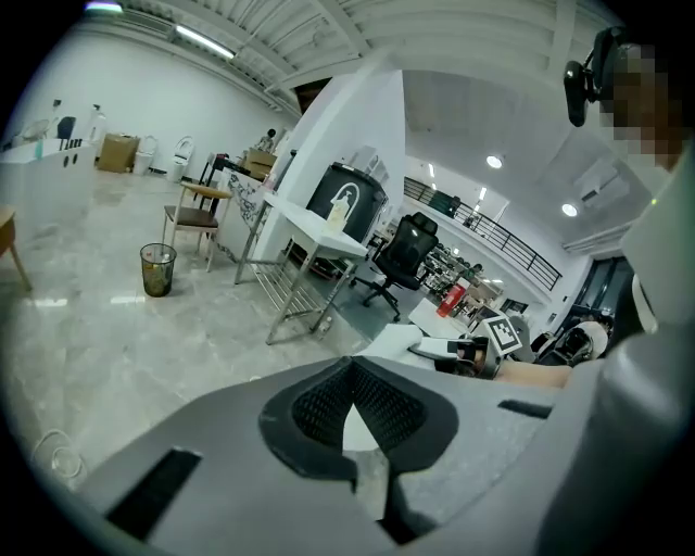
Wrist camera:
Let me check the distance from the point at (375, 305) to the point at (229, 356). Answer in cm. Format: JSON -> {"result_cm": 134}
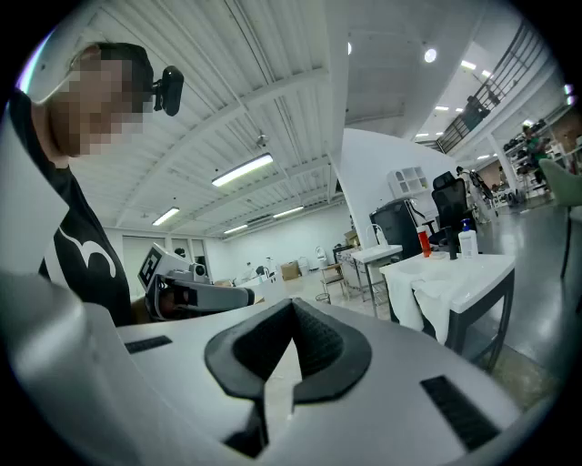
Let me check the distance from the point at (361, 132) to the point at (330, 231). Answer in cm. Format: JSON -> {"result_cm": 362}
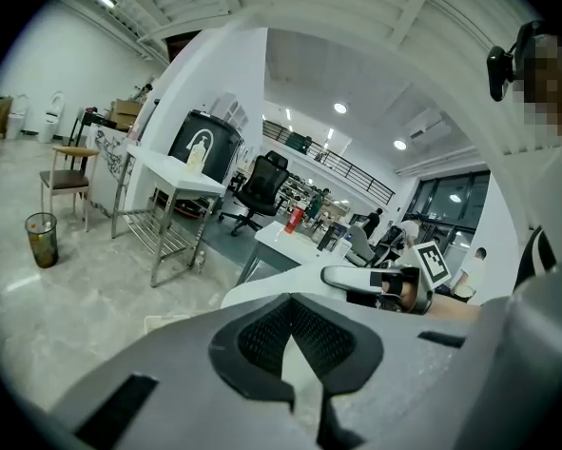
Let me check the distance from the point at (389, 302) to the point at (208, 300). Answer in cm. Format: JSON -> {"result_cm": 122}
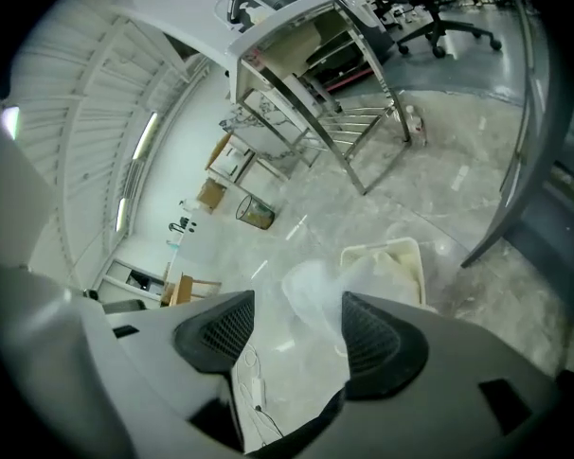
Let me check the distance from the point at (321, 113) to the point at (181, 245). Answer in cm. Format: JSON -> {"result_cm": 246}
